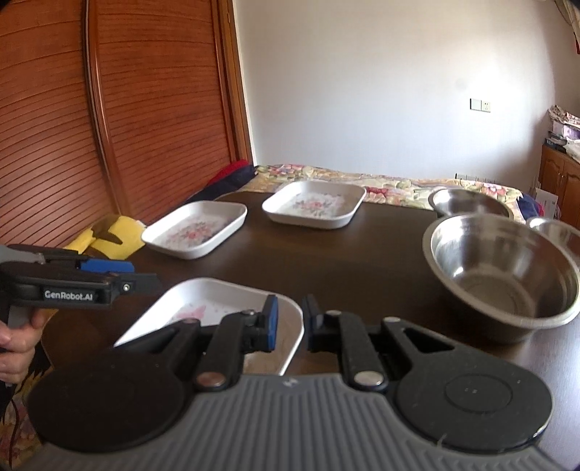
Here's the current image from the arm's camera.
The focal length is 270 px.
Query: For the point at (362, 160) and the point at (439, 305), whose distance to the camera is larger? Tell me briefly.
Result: The point at (362, 160) is further away.
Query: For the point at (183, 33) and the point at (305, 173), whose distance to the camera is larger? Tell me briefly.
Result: The point at (305, 173) is further away.
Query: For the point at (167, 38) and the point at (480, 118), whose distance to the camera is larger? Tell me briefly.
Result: The point at (480, 118) is further away.
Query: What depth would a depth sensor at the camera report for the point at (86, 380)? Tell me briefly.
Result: Looks like 4.5 cm.
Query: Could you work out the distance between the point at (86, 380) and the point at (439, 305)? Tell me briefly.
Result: 25.8 cm or so.
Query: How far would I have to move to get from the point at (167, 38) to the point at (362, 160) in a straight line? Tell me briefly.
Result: That's roughly 163.1 cm.
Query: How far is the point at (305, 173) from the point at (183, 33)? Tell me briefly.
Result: Looks like 93.3 cm.
